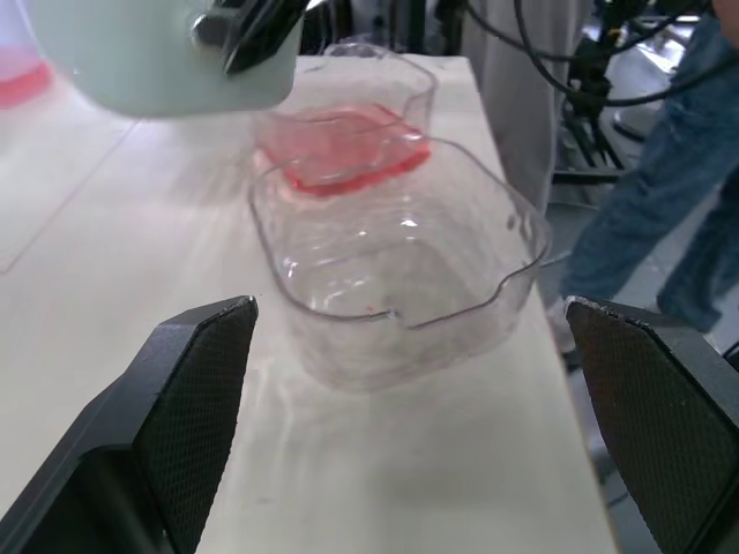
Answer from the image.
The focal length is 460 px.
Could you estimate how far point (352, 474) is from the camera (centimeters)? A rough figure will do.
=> 22
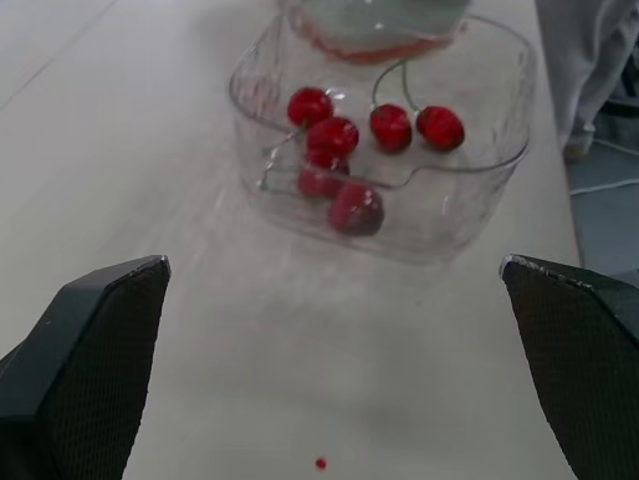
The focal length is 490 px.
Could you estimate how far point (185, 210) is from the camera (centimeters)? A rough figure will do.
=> 28
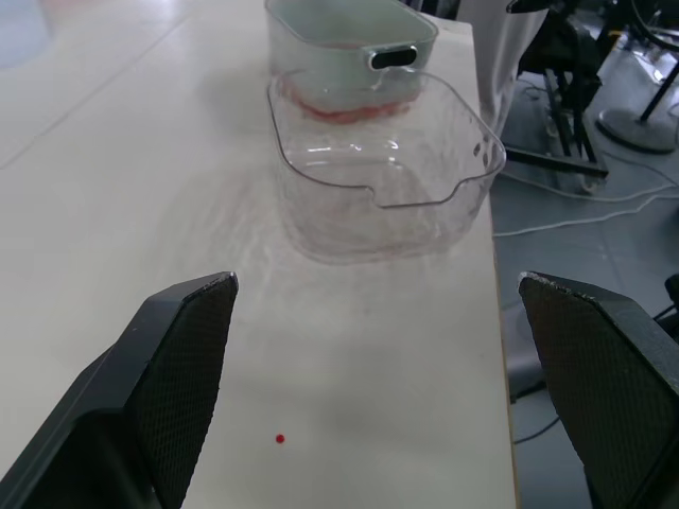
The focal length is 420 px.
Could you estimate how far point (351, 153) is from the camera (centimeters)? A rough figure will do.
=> 38
